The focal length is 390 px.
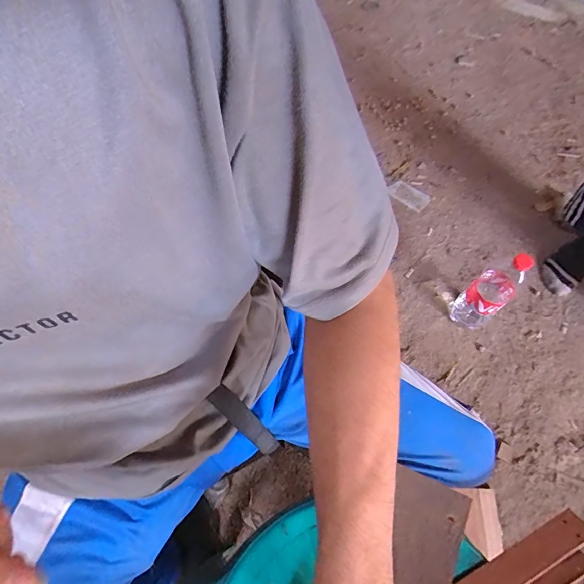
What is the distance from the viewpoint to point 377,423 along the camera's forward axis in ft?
0.810

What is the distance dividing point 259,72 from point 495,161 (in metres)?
1.521

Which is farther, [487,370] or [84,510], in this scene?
[487,370]

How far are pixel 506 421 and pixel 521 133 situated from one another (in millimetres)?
1388

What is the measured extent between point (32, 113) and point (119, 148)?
3.2 centimetres

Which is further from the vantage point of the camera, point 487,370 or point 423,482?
point 487,370

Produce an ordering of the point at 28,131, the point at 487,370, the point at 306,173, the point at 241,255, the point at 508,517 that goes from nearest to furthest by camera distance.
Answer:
the point at 28,131 < the point at 306,173 < the point at 241,255 < the point at 508,517 < the point at 487,370

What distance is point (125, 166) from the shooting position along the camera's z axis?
0.173 m

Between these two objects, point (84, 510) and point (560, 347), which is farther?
point (560, 347)

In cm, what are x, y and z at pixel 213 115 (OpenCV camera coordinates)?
(-3.6, -8.1, 18.2)

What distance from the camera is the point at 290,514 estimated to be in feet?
1.653

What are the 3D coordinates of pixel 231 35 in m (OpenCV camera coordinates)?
(-0.025, -0.106, 0.163)

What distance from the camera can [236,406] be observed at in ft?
1.389

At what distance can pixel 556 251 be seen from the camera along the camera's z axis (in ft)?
4.250

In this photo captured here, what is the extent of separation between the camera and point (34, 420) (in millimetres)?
269

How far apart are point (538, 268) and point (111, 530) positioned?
3.979 feet

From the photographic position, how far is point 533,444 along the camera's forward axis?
939 millimetres

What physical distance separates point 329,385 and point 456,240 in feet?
3.758

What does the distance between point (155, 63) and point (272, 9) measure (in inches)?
2.22

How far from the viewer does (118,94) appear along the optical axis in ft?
0.514

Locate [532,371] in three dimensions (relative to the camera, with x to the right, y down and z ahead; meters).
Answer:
(0.637, 0.210, 1.035)

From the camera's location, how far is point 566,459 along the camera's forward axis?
91.9 centimetres

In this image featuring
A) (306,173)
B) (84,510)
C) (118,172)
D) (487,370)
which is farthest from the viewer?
(487,370)
